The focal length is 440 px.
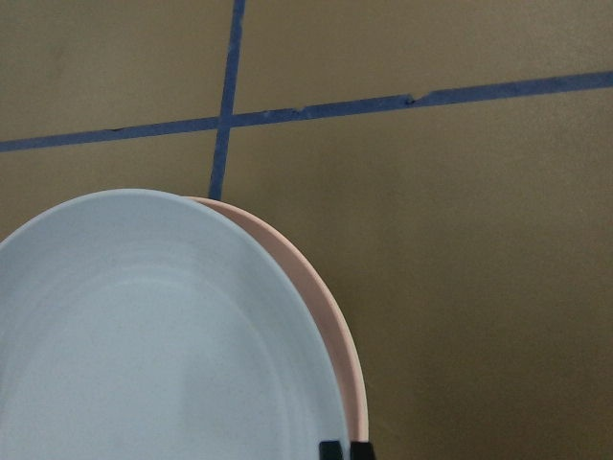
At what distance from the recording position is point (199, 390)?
19.9 cm

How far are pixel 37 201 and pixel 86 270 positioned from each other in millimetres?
176

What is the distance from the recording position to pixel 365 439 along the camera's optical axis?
18.4cm

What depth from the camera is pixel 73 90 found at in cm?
37.8

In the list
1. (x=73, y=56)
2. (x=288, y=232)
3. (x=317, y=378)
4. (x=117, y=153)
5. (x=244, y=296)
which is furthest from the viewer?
(x=73, y=56)

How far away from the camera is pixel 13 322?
0.22m

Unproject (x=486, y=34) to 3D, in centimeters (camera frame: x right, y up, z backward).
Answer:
(10.8, 11.8, -26.7)

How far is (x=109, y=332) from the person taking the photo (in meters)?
0.21

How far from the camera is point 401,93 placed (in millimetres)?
274

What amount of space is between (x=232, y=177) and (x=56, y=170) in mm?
163

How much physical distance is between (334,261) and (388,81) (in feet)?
0.39

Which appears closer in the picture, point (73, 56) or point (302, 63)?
point (302, 63)

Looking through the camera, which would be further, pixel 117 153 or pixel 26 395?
pixel 117 153

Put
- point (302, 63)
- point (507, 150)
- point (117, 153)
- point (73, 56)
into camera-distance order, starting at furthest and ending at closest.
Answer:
point (73, 56)
point (117, 153)
point (302, 63)
point (507, 150)

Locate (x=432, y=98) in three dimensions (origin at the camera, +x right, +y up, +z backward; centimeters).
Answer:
(7.5, 7.9, -26.7)

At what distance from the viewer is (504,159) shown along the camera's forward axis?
243 millimetres

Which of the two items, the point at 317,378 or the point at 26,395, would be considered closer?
the point at 317,378

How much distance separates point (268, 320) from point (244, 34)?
0.757 feet

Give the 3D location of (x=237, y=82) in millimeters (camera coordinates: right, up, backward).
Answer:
(-51, 105, -321)

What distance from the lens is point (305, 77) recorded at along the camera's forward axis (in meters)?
0.30

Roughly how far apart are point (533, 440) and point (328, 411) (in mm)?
102

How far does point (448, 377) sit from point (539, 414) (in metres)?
0.04

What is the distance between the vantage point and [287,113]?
29.8 cm
